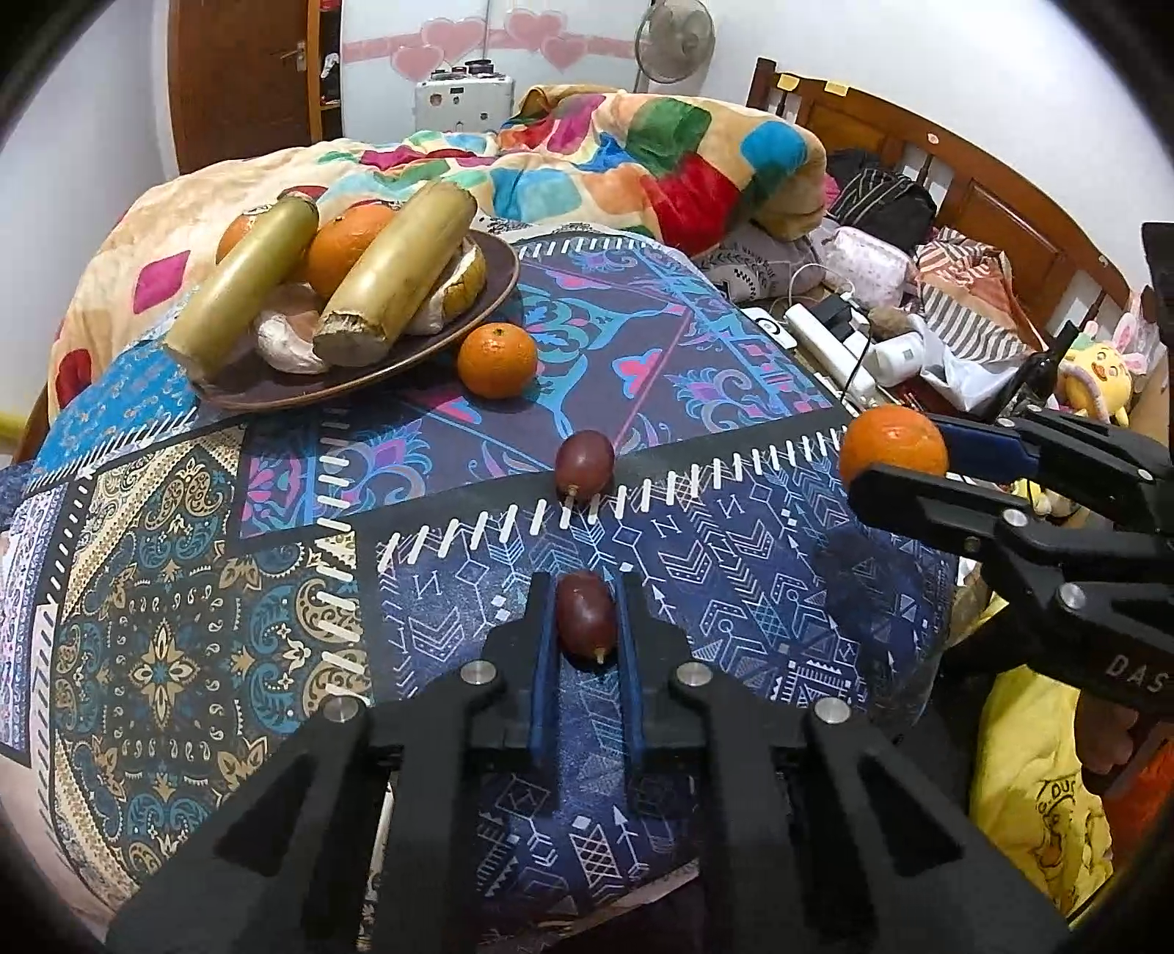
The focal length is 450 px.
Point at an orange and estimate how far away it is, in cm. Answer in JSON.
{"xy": [499, 356], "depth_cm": 16.8}
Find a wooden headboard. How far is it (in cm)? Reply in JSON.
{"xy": [841, 124], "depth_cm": 88.5}
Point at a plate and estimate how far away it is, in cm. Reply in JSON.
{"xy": [246, 385], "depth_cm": 16.4}
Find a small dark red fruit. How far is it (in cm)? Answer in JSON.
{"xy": [585, 607], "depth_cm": 11.3}
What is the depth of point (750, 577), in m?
0.139
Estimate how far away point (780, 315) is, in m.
0.642
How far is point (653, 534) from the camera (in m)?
0.148
